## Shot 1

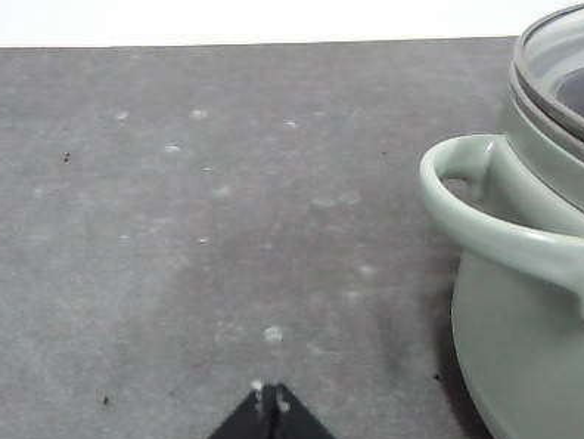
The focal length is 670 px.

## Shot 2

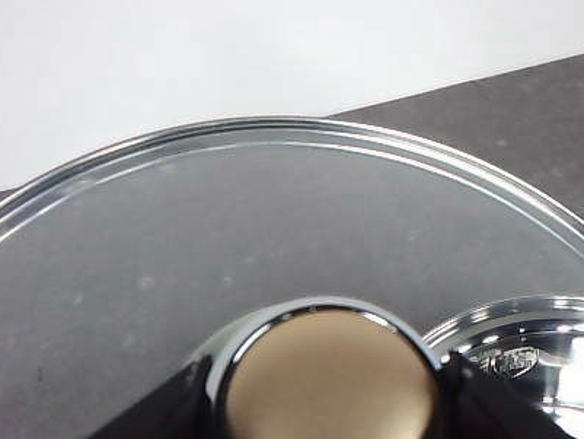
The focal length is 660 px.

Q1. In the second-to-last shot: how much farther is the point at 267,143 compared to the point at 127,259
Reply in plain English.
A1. The front-to-back separation from the point at 127,259 back to the point at 267,143 is 13.9 centimetres.

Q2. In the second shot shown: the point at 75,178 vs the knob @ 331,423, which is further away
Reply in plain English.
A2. Of the point at 75,178 and the knob @ 331,423, the camera is farther from the point at 75,178.

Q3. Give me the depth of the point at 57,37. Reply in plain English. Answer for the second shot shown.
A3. Measured from the camera, the point at 57,37 is 70.3 centimetres away.

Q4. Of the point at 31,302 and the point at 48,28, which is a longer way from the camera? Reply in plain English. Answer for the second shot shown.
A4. Of the point at 31,302 and the point at 48,28, the more remote from the camera is the point at 48,28.

